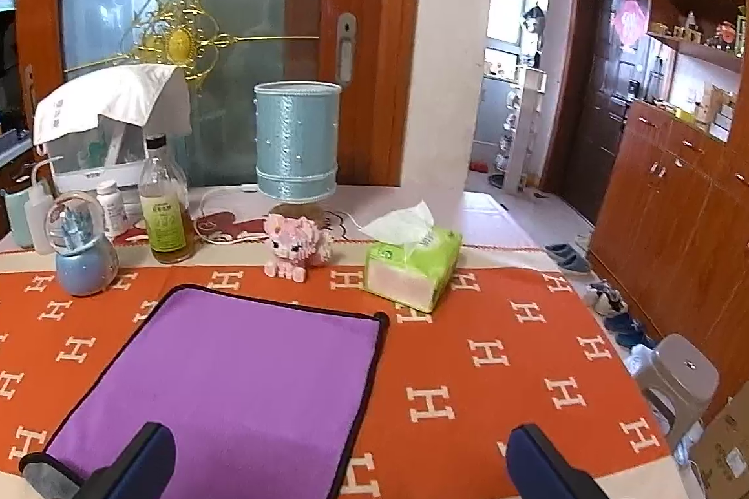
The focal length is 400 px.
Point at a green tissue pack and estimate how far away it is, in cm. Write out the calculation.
Position in the image: (412, 275)
Opposite edges: (370, 246), (450, 275)
Span in the image = sqrt((450 - 370)^2 + (275 - 246)^2) = 85 px
True span: about 11.3 cm
Distance from the camera = focal length * true span / span in the image = 400 * 11.3 / 85 = 53.2 cm
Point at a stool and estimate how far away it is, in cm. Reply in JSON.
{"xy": [667, 380], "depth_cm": 88.2}
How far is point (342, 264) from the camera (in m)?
0.59
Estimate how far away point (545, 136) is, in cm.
274.1
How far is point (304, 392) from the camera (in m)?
0.40
